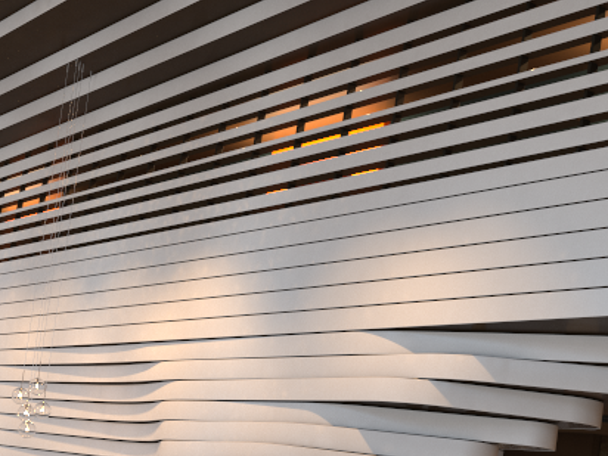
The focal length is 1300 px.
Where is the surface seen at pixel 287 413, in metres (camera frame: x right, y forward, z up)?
(-0.12, 10.04, -1.42)

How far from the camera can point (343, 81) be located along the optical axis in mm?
10625

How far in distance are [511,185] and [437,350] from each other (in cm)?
123

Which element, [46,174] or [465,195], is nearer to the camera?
[465,195]

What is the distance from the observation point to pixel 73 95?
13.6m

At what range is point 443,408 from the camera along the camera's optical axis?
9093 mm

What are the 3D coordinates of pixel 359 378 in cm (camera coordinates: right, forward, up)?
(40, 938, -107)

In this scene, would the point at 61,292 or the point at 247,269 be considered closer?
the point at 247,269

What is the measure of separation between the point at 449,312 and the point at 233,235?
281 cm

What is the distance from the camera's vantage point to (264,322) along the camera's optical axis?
10.6 m

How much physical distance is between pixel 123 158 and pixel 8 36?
1.65 meters

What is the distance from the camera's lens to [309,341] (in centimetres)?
1010

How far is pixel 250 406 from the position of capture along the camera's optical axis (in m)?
10.5

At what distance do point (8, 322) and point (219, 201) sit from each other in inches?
155

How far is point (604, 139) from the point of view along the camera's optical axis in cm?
833

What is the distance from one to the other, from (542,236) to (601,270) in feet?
1.79

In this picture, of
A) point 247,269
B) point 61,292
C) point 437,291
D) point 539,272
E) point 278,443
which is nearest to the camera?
point 539,272

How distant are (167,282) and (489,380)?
13.3 feet

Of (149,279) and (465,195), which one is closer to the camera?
(465,195)

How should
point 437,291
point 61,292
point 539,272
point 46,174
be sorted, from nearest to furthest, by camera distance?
point 539,272 → point 437,291 → point 61,292 → point 46,174

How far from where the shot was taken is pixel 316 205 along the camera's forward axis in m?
10.4

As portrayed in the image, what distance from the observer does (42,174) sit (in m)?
14.8

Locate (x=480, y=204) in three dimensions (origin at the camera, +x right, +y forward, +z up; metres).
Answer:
(1.15, 9.01, 0.14)
